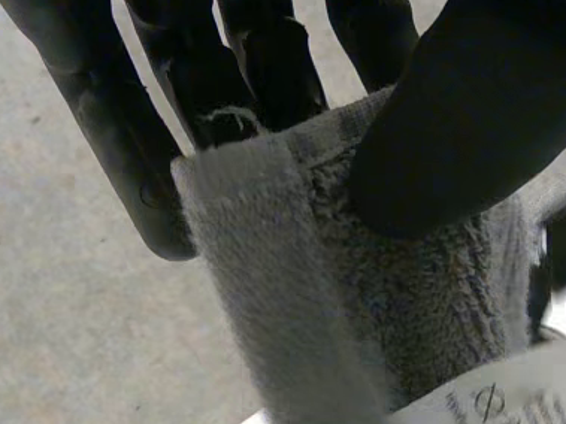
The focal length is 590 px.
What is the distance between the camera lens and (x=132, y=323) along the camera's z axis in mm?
801

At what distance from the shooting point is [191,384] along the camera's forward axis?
2.694ft

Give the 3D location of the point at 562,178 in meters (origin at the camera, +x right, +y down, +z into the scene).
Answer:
(0.517, -0.063, 1.046)

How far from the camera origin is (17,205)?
0.767m

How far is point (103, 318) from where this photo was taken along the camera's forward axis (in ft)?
2.596

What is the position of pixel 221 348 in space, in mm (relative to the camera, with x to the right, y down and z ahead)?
(-86, 195, 837)

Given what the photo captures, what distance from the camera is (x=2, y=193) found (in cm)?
76.3

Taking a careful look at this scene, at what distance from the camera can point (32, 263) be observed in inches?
30.28

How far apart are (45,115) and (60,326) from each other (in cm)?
27.0

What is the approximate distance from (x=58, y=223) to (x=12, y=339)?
0.156 metres

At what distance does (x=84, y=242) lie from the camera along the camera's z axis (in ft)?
2.587

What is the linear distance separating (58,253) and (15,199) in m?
0.084

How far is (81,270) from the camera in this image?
786 millimetres

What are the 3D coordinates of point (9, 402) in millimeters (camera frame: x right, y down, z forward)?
(-341, 240, 753)

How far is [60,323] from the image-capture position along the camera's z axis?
775 millimetres
